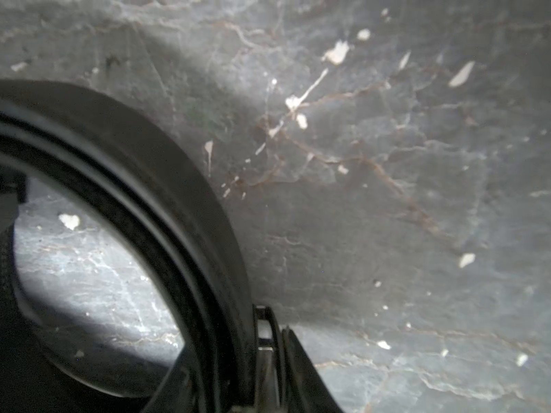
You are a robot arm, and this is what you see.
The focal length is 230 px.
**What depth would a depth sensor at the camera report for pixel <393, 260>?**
9.7cm

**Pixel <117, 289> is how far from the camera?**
9.6cm

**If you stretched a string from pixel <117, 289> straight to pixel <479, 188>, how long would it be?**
14.7cm

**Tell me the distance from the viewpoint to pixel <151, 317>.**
10.2cm

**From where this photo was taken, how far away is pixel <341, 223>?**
9.1cm

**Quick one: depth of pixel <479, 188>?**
8.9cm

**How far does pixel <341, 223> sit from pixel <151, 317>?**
9.3cm

